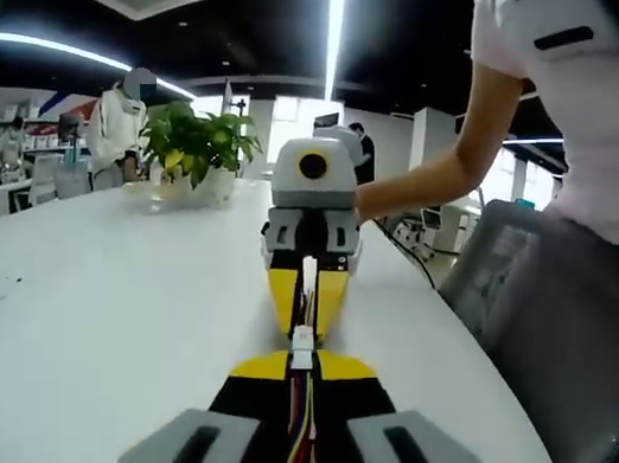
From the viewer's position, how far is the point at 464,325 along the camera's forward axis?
26.6 centimetres

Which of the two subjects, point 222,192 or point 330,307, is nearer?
point 330,307

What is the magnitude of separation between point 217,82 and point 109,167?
14.714ft

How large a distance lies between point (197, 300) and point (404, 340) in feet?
0.740

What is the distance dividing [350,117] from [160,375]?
215.80 inches

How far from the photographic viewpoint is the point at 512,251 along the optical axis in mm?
241

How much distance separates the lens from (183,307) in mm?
232

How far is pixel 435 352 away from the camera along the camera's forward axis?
0.669 ft

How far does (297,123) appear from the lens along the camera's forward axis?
5062 millimetres

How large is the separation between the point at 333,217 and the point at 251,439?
0.650 feet

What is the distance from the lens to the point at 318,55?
3.340m

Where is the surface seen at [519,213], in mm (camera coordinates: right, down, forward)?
(285, -26, 249)

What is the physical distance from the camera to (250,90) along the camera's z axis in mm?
4875

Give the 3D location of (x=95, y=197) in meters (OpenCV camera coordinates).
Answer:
(-0.872, -0.146, 0.736)

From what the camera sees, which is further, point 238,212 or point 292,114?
point 292,114

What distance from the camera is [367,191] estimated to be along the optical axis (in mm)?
331

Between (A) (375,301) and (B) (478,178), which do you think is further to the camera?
(B) (478,178)

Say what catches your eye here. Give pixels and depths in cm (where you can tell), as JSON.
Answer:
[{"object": "white table", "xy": [83, 321]}, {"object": "white pot", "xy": [214, 187], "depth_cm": 66.7}, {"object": "leafy green plant", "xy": [197, 143], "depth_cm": 59.4}]
